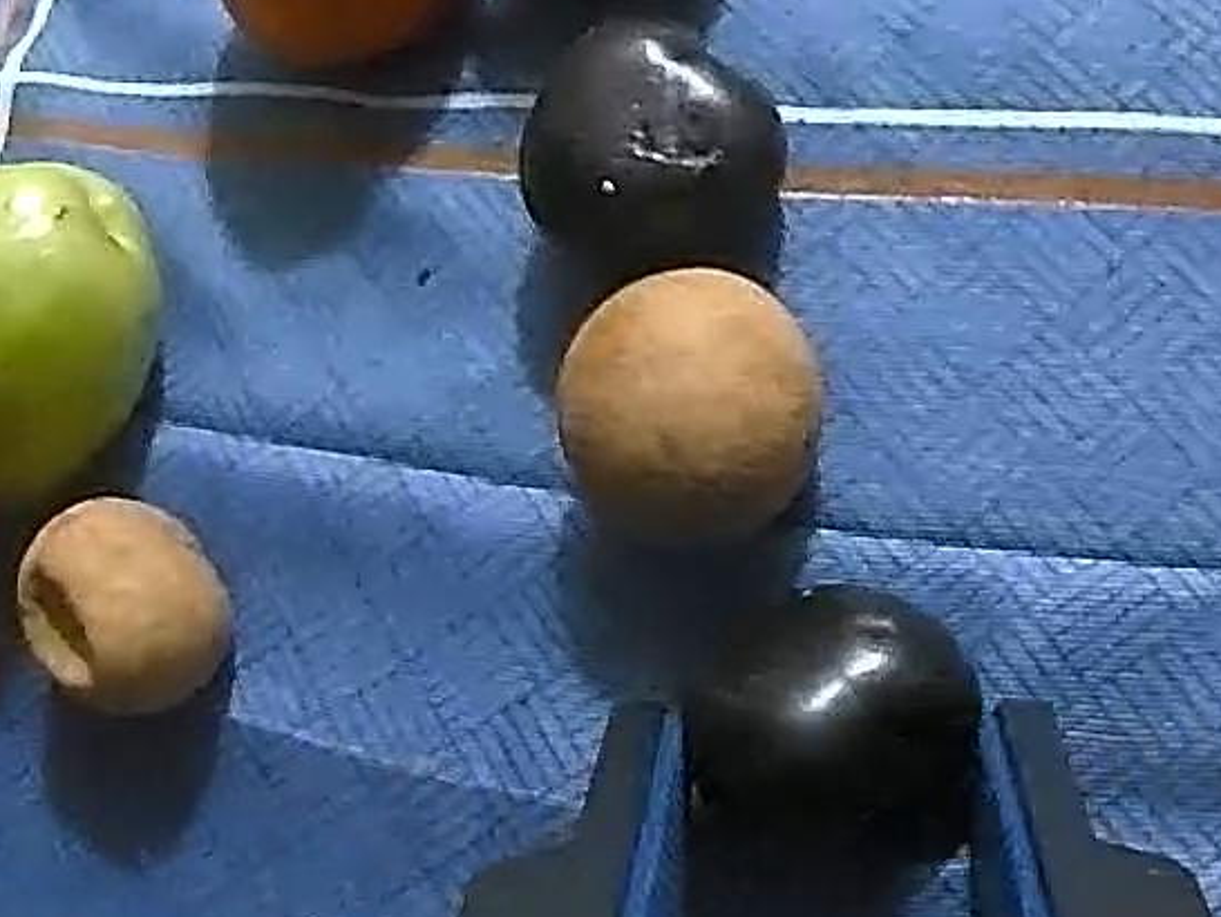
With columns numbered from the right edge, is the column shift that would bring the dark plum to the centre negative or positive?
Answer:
positive
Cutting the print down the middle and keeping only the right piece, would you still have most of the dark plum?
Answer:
yes
